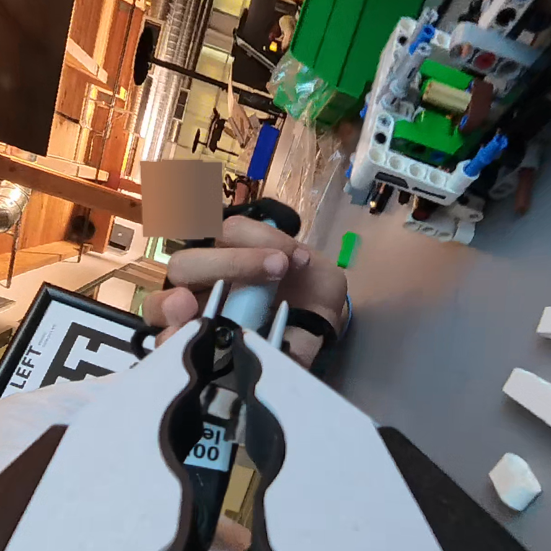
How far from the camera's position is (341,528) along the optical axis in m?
0.070

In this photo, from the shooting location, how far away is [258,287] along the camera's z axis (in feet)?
0.848

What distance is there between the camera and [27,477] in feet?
0.245

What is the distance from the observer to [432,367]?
22.5 cm

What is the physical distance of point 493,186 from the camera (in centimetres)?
22.3

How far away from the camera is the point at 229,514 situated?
11.129ft

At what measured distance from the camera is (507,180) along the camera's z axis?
0.714 feet
